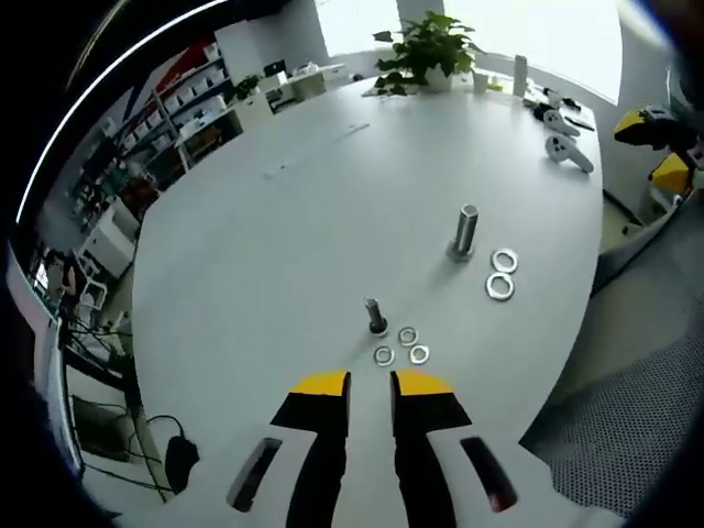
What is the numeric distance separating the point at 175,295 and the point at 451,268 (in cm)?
44.2

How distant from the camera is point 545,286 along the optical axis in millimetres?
215

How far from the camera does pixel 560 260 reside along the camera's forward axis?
22.8 centimetres

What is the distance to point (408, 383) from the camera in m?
0.088

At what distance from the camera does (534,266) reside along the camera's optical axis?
9.13 inches

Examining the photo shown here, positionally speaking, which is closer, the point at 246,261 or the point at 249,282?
the point at 249,282

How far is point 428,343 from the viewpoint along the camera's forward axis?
0.211 meters

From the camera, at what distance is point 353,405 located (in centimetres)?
18.8

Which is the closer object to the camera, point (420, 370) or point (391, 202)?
point (420, 370)

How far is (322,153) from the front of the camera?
1.530 ft

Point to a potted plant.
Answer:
[429,50]

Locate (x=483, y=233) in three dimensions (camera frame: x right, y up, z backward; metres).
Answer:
(0.150, 0.045, -0.272)

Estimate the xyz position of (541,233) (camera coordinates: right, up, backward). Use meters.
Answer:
(0.244, 0.048, -0.256)

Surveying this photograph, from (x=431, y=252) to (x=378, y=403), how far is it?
0.176m

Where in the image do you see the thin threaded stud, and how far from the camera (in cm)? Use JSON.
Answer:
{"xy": [374, 317], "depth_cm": 19.5}

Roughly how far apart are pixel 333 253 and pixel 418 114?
513 mm

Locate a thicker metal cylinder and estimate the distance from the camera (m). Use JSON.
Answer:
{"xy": [463, 231], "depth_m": 0.223}

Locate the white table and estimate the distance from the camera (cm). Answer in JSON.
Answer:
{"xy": [308, 221], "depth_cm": 33.7}

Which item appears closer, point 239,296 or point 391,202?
point 239,296

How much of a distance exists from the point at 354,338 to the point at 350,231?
0.479ft

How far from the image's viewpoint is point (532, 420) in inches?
5.57
